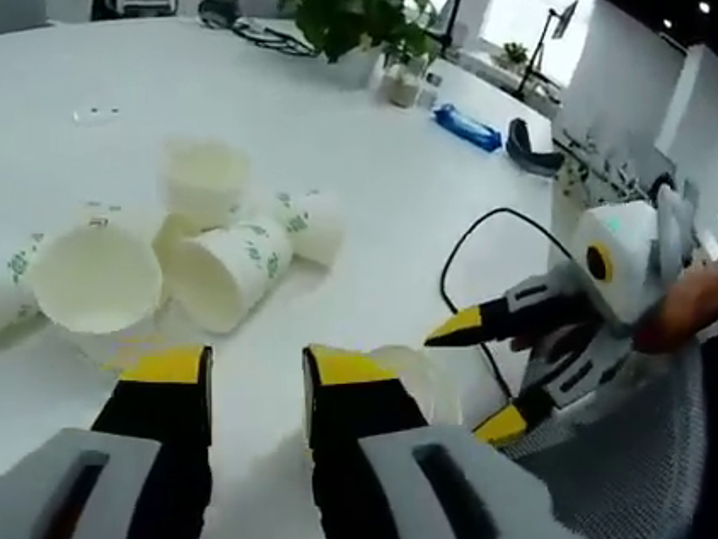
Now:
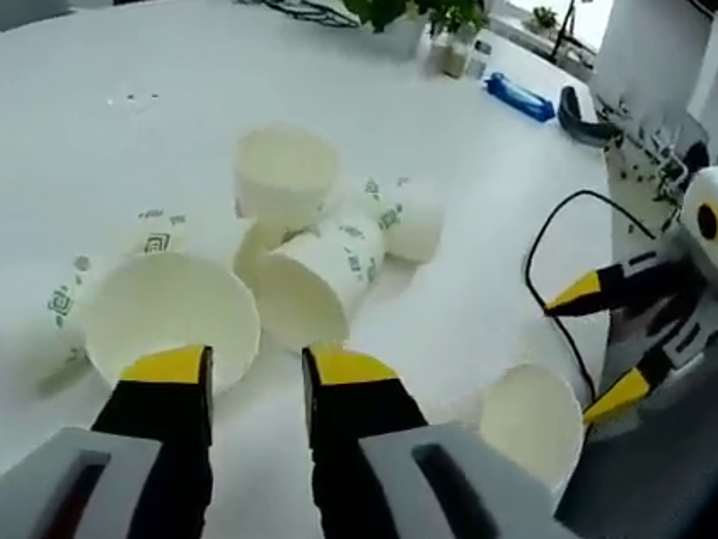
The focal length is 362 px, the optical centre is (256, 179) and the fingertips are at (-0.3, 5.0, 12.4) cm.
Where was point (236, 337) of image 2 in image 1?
[141, 298]
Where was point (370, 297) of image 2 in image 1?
[280, 290]
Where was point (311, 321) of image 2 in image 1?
[214, 298]
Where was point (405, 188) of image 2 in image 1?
[312, 198]
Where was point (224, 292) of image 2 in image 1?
[140, 265]
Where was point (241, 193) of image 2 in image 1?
[167, 192]
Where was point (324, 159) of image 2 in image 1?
[237, 166]
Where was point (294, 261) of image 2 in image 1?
[204, 248]
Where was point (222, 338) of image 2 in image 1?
[133, 299]
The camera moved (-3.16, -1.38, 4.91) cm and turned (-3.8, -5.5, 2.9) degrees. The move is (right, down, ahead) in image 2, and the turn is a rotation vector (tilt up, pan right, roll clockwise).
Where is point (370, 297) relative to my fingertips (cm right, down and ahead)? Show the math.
In image 1: (280, 290)
Lens distortion: too large to triangulate
Estimated depth ≈ 24.9 cm
Right of the camera ≈ 8.5 cm
Down from the camera ≈ 8.8 cm
Offset = (right, down, depth) − fingertips = (8.5, 8.8, 24.9) − (-0.3, 5.0, 12.4) = (8.8, 3.8, 12.5) cm
Is that point where the fingertips would close? no
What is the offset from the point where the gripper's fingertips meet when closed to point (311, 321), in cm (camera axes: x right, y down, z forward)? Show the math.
In image 1: (214, 298)
Lens distortion: too large to triangulate
Estimated depth ≈ 19.3 cm
Right of the camera ≈ 3.1 cm
Down from the camera ≈ 8.1 cm
Offset = (right, down, depth) − fingertips = (3.1, 8.1, 19.3) − (-0.3, 5.0, 12.4) = (3.4, 3.1, 6.9) cm
Is that point where the fingertips would close? no
